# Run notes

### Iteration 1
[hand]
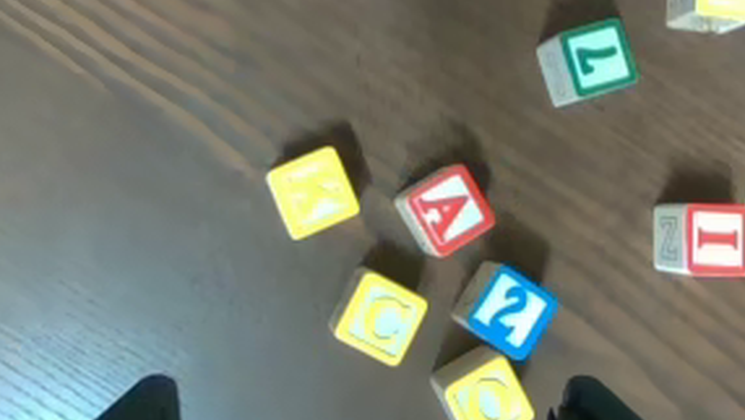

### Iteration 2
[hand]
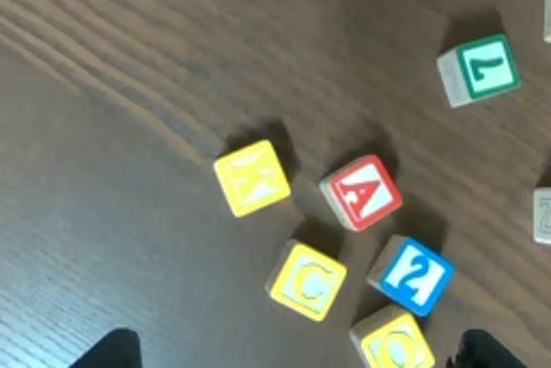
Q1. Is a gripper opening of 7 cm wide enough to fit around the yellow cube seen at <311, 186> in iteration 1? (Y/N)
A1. Y

